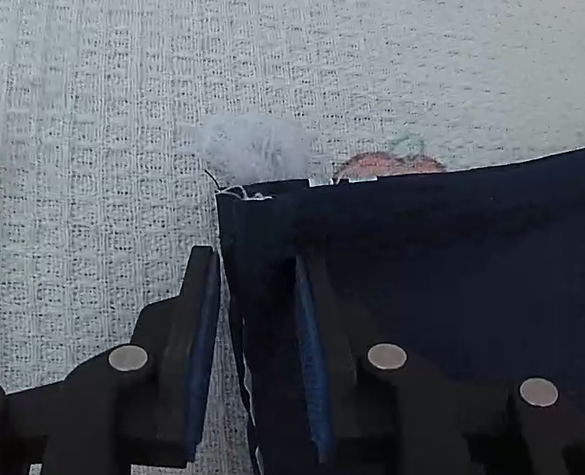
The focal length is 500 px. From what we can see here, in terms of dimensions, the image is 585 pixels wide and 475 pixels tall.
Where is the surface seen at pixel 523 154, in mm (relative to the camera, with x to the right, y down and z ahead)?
(97, -31, 192)

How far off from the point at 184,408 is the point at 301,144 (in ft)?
0.335

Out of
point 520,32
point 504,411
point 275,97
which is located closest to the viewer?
point 504,411

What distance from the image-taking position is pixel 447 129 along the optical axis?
18.0 centimetres

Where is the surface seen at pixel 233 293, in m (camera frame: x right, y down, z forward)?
(-0.016, 0.016, 0.139)

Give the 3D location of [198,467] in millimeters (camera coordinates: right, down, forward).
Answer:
(-26, 70, 137)

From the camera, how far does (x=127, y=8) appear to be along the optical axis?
147 millimetres

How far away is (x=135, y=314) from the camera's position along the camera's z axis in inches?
5.38

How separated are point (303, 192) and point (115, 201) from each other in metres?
0.055

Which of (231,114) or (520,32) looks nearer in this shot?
(231,114)

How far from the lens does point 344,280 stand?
0.506 ft

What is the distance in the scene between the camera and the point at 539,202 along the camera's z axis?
0.181 m

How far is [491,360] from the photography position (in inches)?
6.63

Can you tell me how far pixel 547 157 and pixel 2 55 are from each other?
209 millimetres

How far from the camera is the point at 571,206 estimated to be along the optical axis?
0.625 feet

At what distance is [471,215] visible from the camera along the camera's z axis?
16.7 centimetres

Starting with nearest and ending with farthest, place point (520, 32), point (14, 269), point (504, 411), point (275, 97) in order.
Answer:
point (504, 411)
point (14, 269)
point (275, 97)
point (520, 32)

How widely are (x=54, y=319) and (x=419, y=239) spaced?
0.115 meters

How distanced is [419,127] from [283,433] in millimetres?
115

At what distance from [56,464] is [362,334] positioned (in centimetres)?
6.0

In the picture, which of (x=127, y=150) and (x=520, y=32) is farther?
(x=520, y=32)

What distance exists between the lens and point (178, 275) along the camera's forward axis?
0.142m
